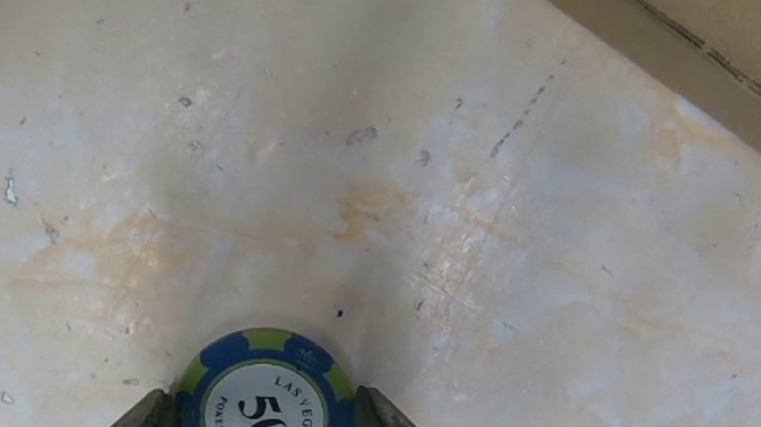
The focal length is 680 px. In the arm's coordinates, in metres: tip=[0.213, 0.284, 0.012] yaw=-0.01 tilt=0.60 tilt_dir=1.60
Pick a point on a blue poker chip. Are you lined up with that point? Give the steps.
Blue poker chip: pixel (267, 389)
Spot straight below the gripper: (265, 402)
Offset right in the picture ≈ 0.001 m
Offset up in the picture ≈ 0.003 m
Picture right, in the arm's axes = (cos(yaw), sin(yaw)) = (cos(-0.01), sin(-0.01)) = (1.000, -0.010)
Picture up, in the arm's axes = (-sin(yaw), cos(yaw)) = (0.010, 1.000)
Move = offset right × picture right + offset up × picture up = 0.001 × (1.000, -0.010) + 0.003 × (0.010, 1.000) = (0.001, 0.003) m
Target = tip + move = (0.213, 0.284) + (0.001, 0.003) = (0.214, 0.287) m
Length of the move = √(0.001² + 0.003²) = 0.003 m
Lined up (within 0.02 m)? 0.003 < 0.02, so yes
